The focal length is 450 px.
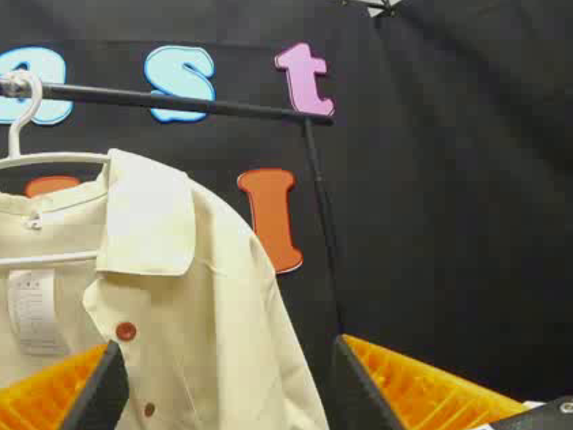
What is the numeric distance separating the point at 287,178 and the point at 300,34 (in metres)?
0.592

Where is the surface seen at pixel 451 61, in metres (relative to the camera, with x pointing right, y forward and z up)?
(0.601, 1.371, 0.578)

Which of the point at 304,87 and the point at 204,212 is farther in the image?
the point at 304,87

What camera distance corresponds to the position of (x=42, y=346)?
1.112ft

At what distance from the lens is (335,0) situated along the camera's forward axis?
1.507m

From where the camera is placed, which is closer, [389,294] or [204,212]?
[204,212]

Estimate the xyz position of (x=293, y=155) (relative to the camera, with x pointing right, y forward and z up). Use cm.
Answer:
(2.2, 126.4, 19.5)

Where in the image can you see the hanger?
(21, 159)

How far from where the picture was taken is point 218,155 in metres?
1.149

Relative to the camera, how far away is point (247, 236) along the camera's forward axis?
32.9 cm

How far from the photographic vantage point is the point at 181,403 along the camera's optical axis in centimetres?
30.9

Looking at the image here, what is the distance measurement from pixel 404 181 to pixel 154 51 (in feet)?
3.106

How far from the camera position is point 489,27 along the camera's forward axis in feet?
4.022

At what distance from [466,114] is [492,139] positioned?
0.464 feet

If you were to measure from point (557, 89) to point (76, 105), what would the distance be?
1349mm

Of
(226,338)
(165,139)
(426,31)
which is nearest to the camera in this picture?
(226,338)

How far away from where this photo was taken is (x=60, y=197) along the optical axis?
0.373m

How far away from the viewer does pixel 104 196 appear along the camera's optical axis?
0.370 meters
